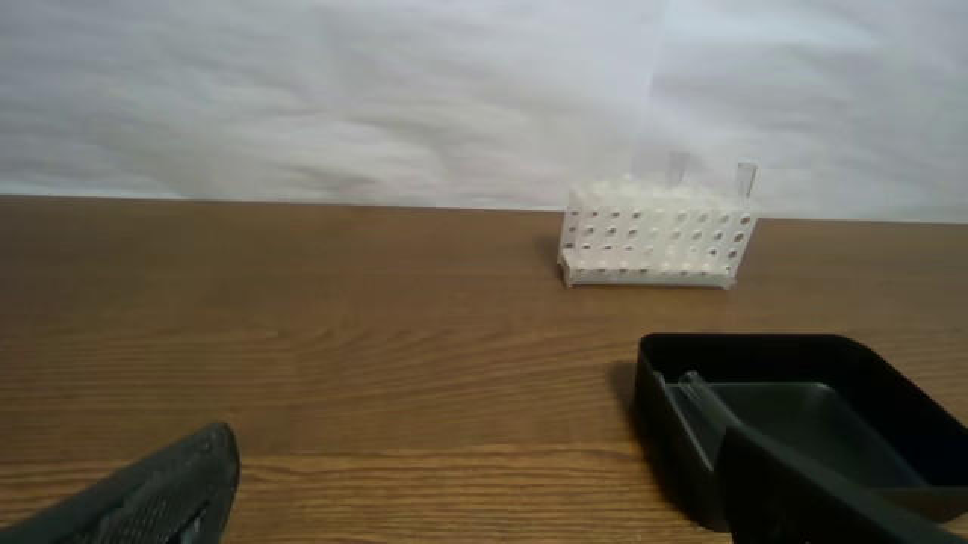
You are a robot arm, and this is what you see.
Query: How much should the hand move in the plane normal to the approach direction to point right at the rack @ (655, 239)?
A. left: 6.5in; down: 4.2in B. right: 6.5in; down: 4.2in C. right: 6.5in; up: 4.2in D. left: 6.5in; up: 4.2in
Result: B. right: 6.5in; down: 4.2in
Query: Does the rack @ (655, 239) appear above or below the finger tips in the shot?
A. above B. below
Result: A. above
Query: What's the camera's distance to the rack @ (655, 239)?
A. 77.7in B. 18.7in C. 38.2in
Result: B. 18.7in
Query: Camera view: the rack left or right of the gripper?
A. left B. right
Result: B. right
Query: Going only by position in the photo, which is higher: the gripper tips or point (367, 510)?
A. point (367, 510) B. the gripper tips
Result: B. the gripper tips
